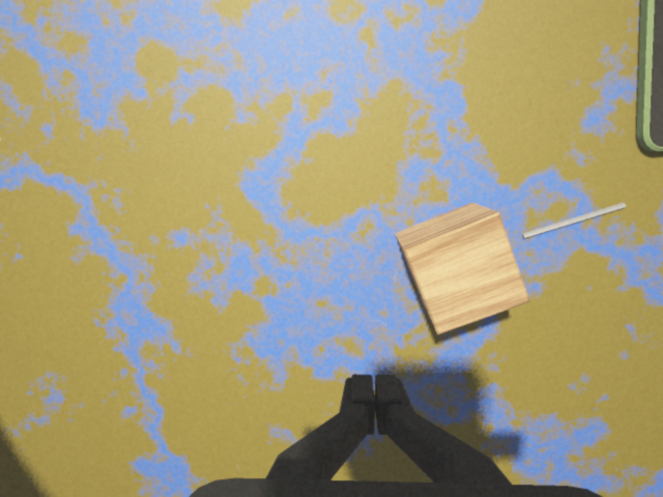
(1) Tell me the distance from the viewpoint to the cube @ x=463, y=266. Reply in plain English.
Solution: The camera is 0.191 metres from the cube @ x=463, y=266.
(2) Tell me the distance from the viewpoint to the surface at x=657, y=343. Reply in plain English.
Solution: The camera is 0.241 metres from the surface at x=657, y=343.
(3) Tell me the distance from the viewpoint to the surface at x=76, y=262. Reply in plain English.
Solution: The camera is 0.250 metres from the surface at x=76, y=262.
